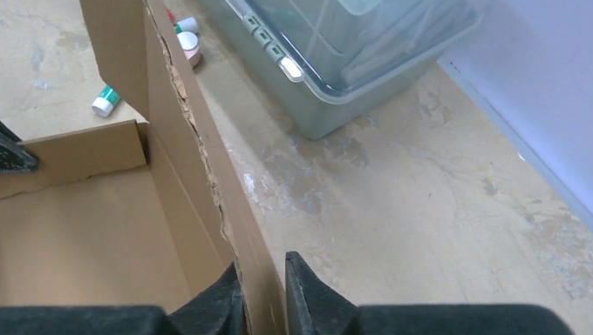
Looking through the camera, point (67,33) is about 0.45 meters away.
Point (202,2) sits 0.48 meters from the camera.
The photo places point (91,170) at a depth of 0.37 meters.
The camera is separated from point (98,190) by 0.38 meters.
The camera is separated from point (139,132) by 0.37 meters.
